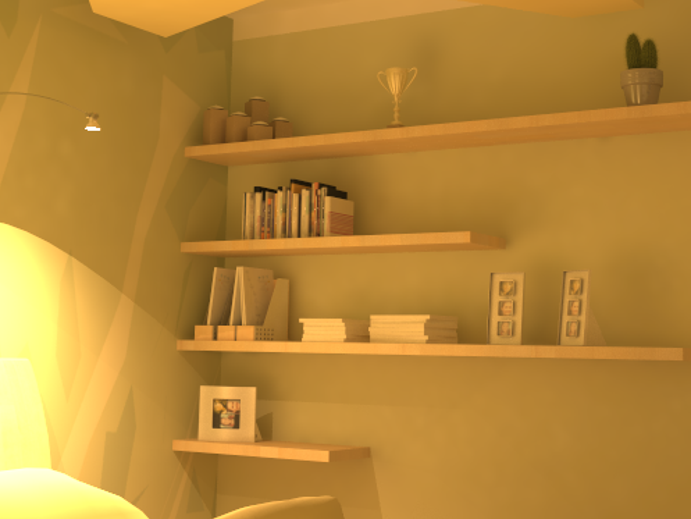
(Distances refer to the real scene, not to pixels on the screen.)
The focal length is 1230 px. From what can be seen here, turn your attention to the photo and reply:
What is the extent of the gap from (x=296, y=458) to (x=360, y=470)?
1.06 feet

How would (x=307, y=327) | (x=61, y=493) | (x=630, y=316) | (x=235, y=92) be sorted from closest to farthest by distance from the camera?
(x=61, y=493)
(x=630, y=316)
(x=307, y=327)
(x=235, y=92)

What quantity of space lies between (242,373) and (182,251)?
1.93 ft

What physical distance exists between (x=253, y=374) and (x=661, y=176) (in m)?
1.90

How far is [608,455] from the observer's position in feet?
14.4

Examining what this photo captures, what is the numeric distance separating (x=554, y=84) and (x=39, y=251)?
199 centimetres

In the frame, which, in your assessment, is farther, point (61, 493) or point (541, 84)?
point (541, 84)

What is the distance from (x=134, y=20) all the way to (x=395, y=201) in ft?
4.09

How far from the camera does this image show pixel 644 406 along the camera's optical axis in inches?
171

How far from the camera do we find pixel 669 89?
14.3 ft

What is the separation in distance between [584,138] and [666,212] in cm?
41

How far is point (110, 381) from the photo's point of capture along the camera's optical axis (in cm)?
474

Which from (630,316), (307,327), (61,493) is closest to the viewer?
(61,493)

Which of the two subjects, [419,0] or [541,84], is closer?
[541,84]

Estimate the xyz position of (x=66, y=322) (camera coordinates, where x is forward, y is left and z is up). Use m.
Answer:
(4.55, 1.03, -0.23)

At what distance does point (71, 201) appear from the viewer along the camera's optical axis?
457cm

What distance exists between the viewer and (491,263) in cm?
468

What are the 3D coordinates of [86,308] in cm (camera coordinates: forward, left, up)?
(464, 97, -18)

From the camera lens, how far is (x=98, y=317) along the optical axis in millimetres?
4687

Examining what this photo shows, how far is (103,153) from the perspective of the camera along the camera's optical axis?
4724mm

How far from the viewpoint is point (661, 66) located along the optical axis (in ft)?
14.4

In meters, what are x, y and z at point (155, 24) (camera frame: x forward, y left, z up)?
(4.62, 0.72, 0.89)
